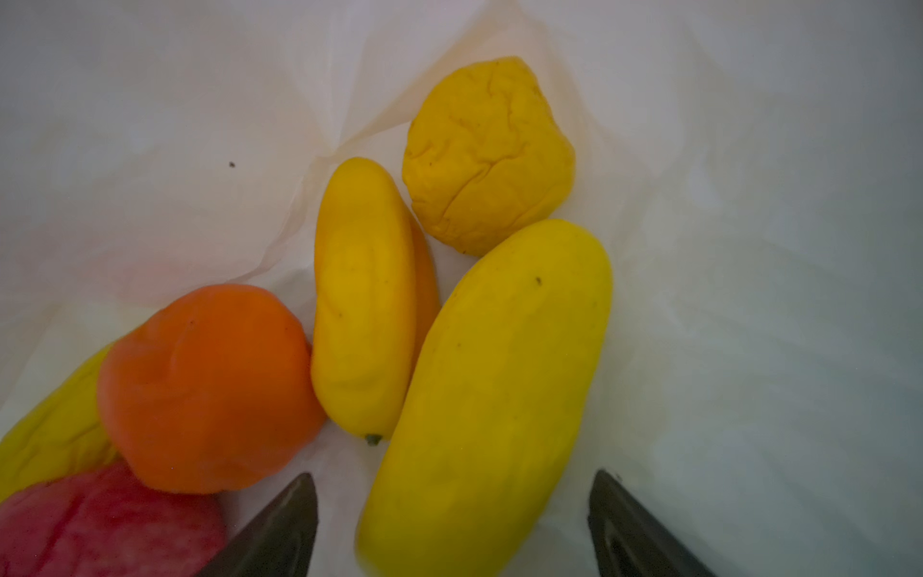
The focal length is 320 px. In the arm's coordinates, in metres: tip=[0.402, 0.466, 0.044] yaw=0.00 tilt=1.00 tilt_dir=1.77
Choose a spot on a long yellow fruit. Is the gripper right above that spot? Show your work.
Long yellow fruit: at (485, 435)
Where the gripper would land: (475, 491)
Gap right in the picture ≈ 0.015 m
Gap up in the picture ≈ 0.011 m
Picture right, in the arm's axes = (cos(yaw), sin(yaw)) = (cos(0.00), sin(0.00)) = (1.000, 0.000)
Picture up, in the arm's axes = (-sin(yaw), cos(yaw)) = (0.000, 1.000)
Move = gap right × picture right + gap up × picture up = 0.015 × (1.000, 0.000) + 0.011 × (0.000, 1.000) = (0.015, 0.011) m
New position = tip + move = (0.402, 0.466) + (0.015, 0.011) = (0.417, 0.477) m
Length of the move = √(0.015² + 0.011²) = 0.019 m
Lined up (within 0.02 m)? 0.019 < 0.02, so yes
